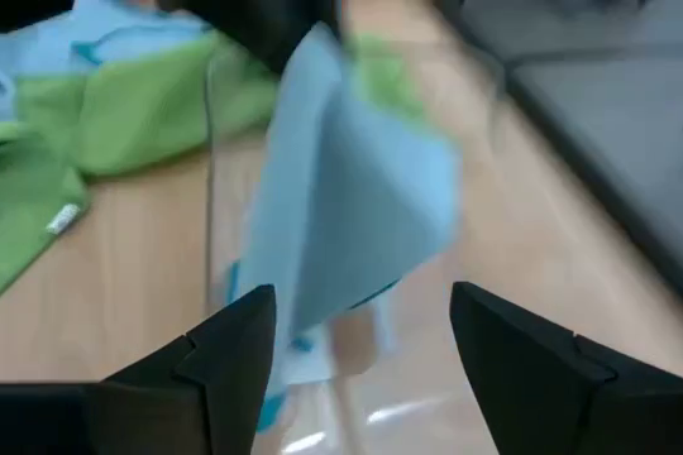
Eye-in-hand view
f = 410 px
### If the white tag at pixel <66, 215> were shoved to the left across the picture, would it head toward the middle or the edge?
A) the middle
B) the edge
B) the edge

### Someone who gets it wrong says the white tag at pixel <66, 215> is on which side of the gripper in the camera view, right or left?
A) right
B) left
A) right

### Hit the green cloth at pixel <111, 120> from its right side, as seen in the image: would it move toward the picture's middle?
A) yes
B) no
B) no

